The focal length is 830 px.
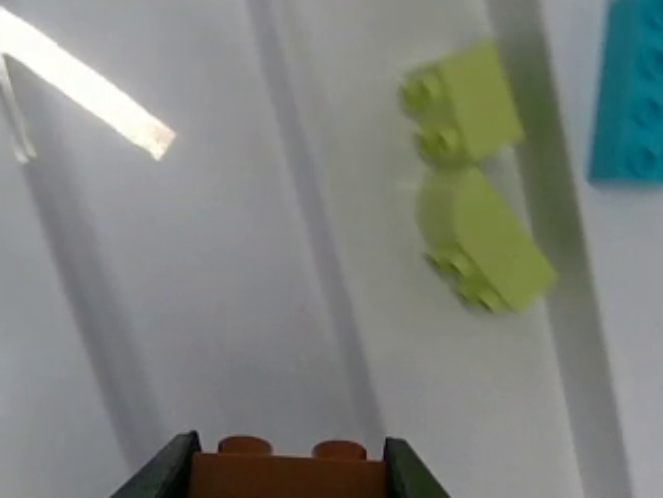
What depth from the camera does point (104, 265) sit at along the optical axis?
0.261m

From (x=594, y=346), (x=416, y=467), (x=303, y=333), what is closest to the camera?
(x=416, y=467)

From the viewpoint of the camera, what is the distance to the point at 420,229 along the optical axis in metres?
0.288

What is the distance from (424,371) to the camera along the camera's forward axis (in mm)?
292

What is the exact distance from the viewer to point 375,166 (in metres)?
0.282

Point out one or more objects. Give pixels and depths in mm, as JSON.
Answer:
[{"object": "teal brick", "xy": [653, 87], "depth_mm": 288}]

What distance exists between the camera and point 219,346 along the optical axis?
0.895 ft

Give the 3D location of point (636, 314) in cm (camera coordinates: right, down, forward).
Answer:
(11.5, 2.5, 31.4)

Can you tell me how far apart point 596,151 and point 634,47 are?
3.6 centimetres

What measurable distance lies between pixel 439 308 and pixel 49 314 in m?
0.131

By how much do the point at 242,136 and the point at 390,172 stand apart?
0.051m

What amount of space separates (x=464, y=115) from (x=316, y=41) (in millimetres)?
54

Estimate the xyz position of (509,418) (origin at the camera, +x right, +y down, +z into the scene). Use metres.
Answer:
(0.066, 0.063, 0.302)

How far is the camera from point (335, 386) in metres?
0.284

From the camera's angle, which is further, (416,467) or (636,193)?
(636,193)

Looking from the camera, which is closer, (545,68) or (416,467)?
(416,467)

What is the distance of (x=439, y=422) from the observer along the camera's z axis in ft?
0.969

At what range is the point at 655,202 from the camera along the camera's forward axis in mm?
311
